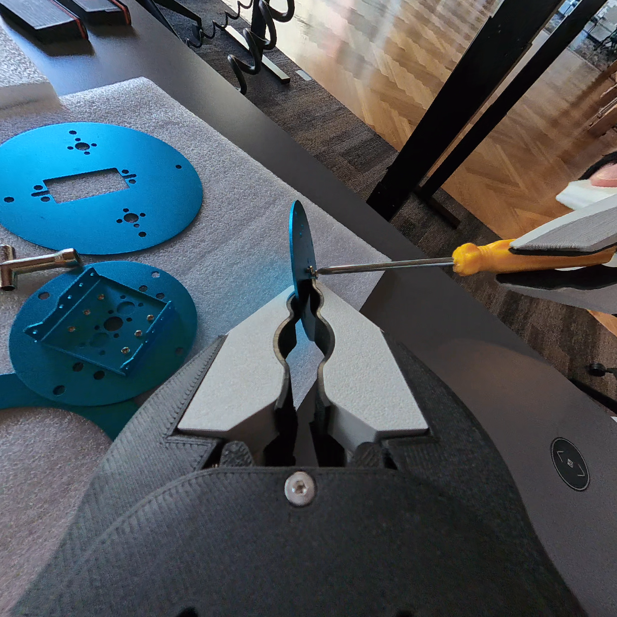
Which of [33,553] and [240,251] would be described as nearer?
[33,553]

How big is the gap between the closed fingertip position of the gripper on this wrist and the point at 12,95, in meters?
0.242

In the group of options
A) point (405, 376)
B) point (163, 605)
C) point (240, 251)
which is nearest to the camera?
point (163, 605)

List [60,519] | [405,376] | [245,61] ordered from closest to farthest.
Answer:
[405,376]
[60,519]
[245,61]

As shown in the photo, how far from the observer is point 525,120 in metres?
3.021

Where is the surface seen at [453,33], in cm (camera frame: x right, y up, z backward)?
(210.4, 397.7, -374.5)

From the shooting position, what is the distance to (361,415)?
0.221 ft

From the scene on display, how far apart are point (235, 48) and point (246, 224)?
88.09 inches

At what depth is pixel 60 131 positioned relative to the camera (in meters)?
0.180

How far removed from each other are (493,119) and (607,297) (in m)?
1.564

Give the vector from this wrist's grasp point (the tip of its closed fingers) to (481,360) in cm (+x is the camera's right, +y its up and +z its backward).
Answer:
(14.5, -5.8, -6.3)

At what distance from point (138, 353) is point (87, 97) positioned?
221 millimetres

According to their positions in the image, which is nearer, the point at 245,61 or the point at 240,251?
the point at 240,251

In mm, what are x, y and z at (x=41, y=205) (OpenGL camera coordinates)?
(-159, 61, -154)

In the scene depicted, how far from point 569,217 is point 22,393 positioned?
0.259 metres

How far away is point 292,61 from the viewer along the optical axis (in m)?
1.864

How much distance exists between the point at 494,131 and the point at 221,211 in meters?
3.420

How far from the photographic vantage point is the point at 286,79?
1662 mm

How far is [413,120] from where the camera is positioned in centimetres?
205.7

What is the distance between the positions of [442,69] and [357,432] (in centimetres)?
414.0

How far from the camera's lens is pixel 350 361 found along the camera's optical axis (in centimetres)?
8.4

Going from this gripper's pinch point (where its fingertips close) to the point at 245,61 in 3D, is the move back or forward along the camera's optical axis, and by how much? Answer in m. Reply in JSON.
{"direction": "forward", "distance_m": 1.501}

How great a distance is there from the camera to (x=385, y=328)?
199mm

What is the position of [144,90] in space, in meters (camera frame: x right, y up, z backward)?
(-0.144, 0.191, -0.226)

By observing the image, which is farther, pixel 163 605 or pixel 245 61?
pixel 245 61

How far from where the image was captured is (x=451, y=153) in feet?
4.505

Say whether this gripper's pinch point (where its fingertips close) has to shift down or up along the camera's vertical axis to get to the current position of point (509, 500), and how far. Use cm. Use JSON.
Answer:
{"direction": "down", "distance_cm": 5.3}
